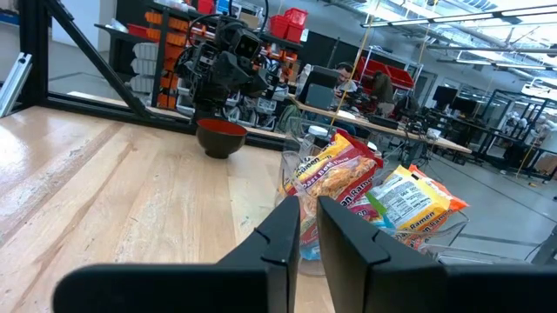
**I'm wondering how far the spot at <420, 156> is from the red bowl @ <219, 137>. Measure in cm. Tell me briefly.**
The distance separating the red bowl @ <219, 137> and the spot at <420, 156> is roughly 295.5 cm.

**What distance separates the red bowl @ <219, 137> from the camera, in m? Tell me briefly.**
The depth of the red bowl @ <219, 137> is 0.585 m.

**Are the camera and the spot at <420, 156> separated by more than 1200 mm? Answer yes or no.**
Yes.

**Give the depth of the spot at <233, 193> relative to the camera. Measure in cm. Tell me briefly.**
Along the camera's viewing axis, the spot at <233, 193> is 50.2 cm out.

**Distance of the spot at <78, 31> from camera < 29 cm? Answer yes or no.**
No.

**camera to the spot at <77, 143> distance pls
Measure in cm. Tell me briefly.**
The spot at <77, 143> sits 51.1 cm from the camera.

